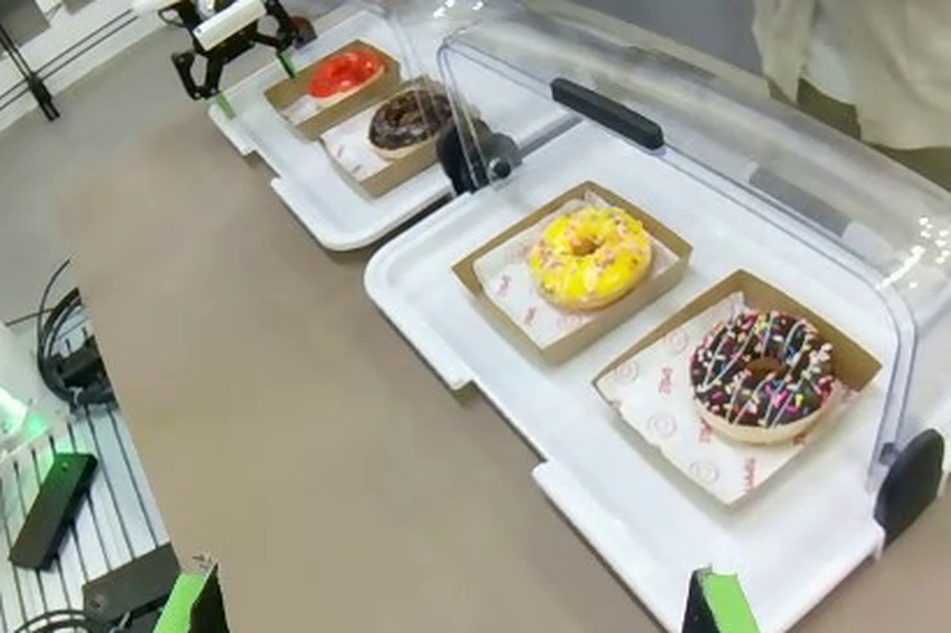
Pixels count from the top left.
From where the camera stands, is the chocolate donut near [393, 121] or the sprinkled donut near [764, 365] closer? the sprinkled donut
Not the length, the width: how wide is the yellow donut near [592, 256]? about 3.6 in
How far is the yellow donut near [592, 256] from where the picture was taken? about 24.2 in
